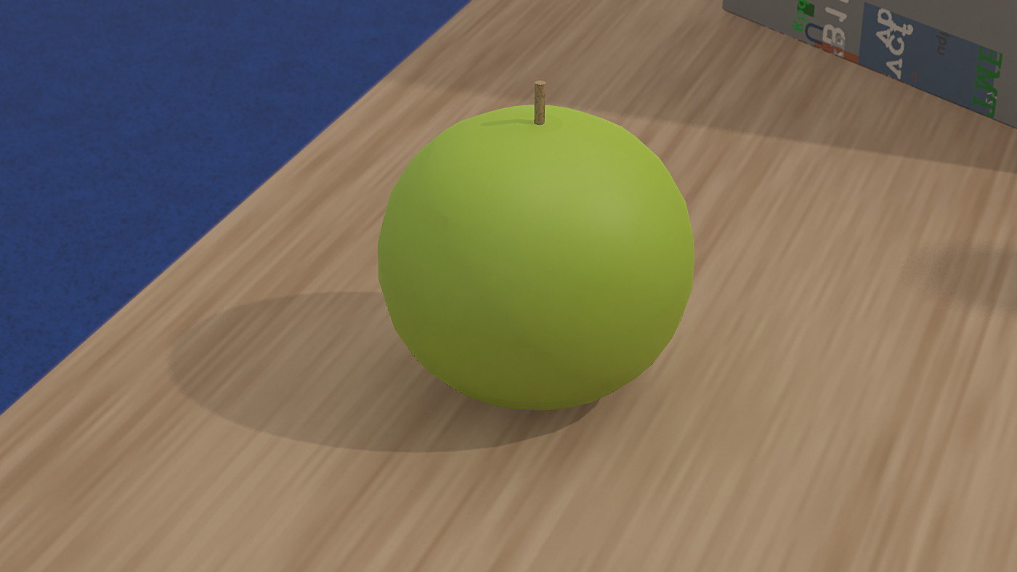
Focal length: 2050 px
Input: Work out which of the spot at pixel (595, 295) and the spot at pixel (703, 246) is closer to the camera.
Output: the spot at pixel (595, 295)
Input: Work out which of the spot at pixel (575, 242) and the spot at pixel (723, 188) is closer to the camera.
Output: the spot at pixel (575, 242)
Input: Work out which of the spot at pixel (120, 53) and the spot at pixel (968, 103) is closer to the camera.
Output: the spot at pixel (968, 103)
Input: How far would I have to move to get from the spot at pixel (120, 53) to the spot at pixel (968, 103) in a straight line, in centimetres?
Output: approximately 267.5 cm
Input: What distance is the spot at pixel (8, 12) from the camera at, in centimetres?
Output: approximately 337.5 cm
